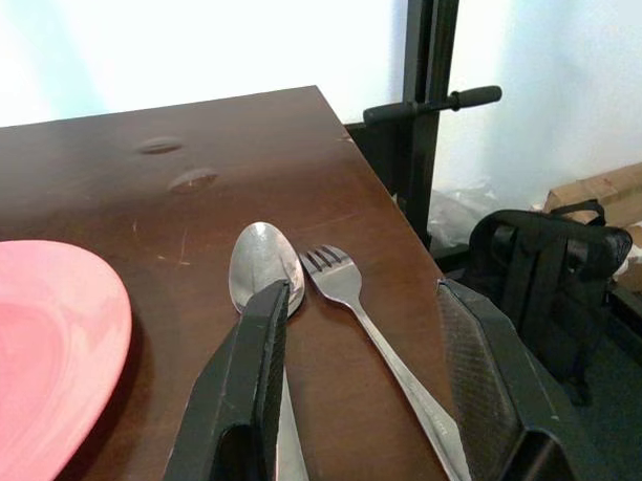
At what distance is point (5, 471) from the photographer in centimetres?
16.4

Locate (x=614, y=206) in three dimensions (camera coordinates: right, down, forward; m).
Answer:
(0.675, -0.077, 0.978)

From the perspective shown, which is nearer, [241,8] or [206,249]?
[206,249]

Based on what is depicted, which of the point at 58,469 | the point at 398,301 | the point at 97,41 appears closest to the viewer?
the point at 58,469

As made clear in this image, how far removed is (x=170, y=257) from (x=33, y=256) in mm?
86

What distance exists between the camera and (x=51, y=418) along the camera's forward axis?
0.18 m

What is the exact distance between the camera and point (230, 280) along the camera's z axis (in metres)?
0.24

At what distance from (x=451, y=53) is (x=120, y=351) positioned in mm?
659

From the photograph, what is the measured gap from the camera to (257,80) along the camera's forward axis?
76.4 centimetres

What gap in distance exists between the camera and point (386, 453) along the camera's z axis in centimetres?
16.4

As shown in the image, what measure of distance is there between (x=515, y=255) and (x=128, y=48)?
77.8 cm

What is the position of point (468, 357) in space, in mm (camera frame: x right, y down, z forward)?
(31, 24, 88)

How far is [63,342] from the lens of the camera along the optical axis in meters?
0.22

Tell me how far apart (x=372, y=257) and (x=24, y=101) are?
2.387ft

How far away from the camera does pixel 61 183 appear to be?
1.271 feet

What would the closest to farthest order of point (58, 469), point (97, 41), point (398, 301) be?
point (58, 469), point (398, 301), point (97, 41)

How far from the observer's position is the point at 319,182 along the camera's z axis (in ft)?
1.14

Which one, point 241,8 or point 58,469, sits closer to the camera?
point 58,469

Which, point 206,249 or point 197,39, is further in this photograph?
point 197,39

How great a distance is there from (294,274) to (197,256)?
77 millimetres

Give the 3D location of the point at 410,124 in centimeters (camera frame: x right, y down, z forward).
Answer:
(15.9, -20.6, 74.9)

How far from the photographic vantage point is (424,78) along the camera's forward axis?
27.47 inches
